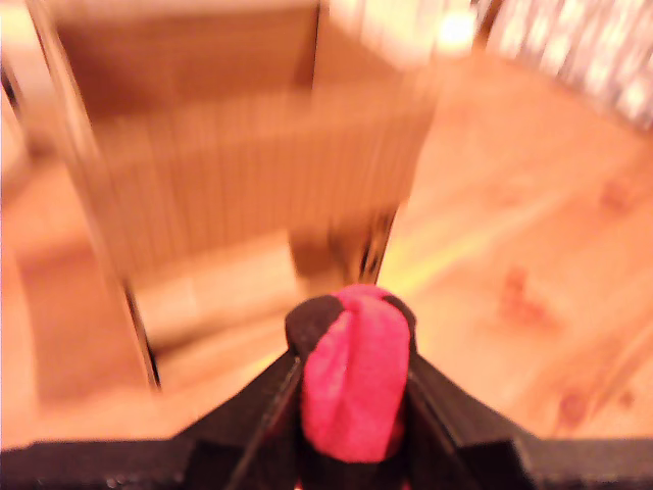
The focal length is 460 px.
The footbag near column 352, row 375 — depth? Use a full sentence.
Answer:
The camera sees the footbag near column 352, row 375 at a depth of 96 mm.
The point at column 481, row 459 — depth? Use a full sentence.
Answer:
The camera sees the point at column 481, row 459 at a depth of 63 mm.
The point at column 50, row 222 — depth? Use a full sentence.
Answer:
The camera sees the point at column 50, row 222 at a depth of 417 mm.
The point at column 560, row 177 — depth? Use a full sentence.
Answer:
The camera sees the point at column 560, row 177 at a depth of 580 mm.
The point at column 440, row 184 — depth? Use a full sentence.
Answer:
The camera sees the point at column 440, row 184 at a depth of 546 mm.
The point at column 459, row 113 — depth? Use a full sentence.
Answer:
The camera sees the point at column 459, row 113 at a depth of 684 mm.
